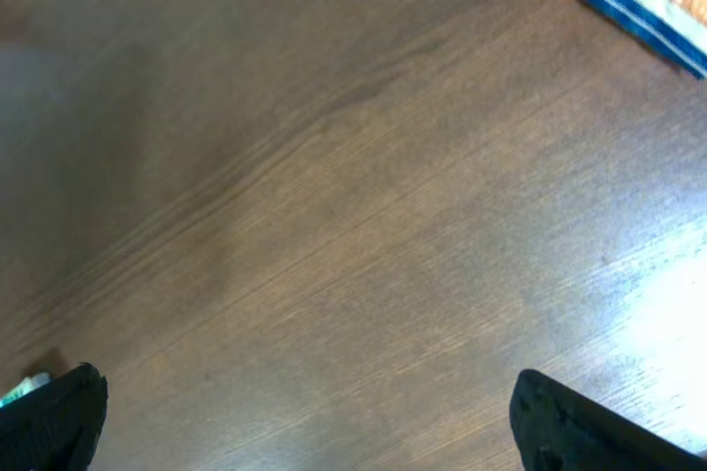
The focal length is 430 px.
Q: What move in the plane perpendicular to the gripper's axis makes the tool tip face the packet at pixel (681, 26) head-on? Tell me briefly.
A: Translate 20.9cm to the right and 7.9cm up.
Q: Determine if the end effector, advanced 9cm along its pointing direction, would still be short of the packet at pixel (681, 26).
A: yes
